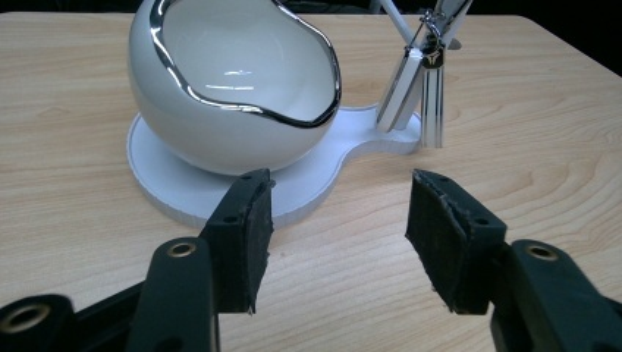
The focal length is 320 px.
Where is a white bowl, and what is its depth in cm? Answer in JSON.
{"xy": [233, 66], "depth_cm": 24.8}
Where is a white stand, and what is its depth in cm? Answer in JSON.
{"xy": [184, 189], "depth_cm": 21.9}
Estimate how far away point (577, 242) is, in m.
0.258
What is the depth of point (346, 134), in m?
0.282
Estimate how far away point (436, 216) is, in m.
0.086
